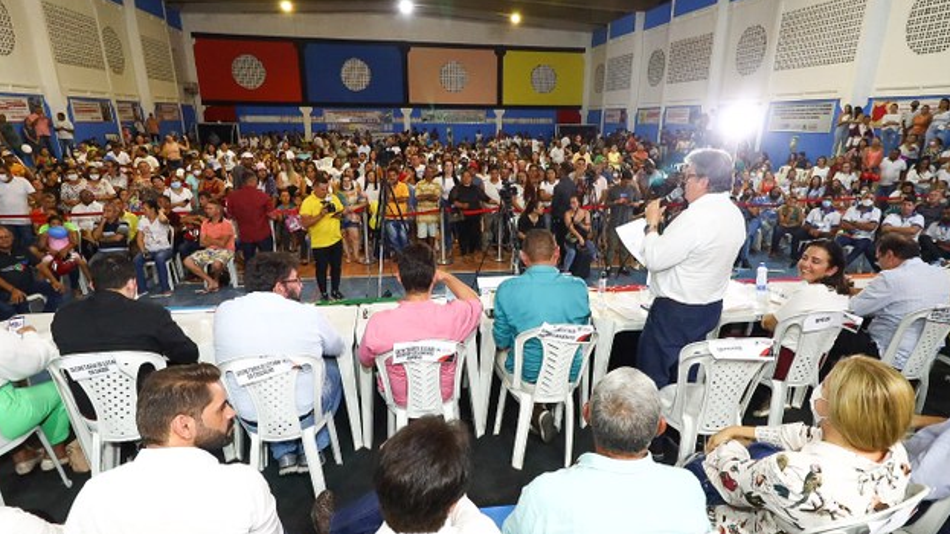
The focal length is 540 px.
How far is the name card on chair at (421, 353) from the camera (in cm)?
269.5
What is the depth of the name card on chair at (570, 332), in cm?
289.1
